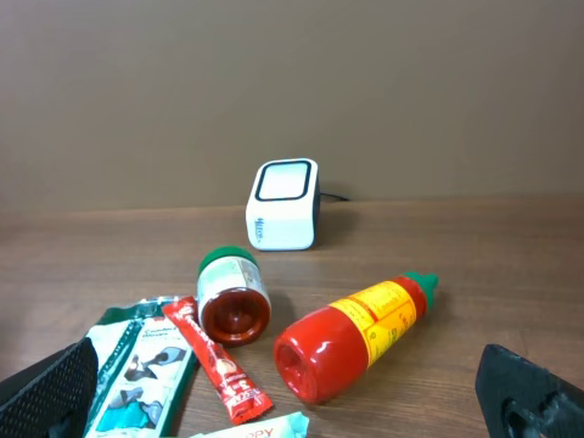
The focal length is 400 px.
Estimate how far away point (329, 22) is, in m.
0.521
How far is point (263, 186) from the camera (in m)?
0.540
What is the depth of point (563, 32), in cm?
46.2
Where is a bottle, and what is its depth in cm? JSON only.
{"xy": [330, 346], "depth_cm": 27.6}
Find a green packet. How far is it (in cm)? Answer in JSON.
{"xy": [140, 346], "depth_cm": 36.7}
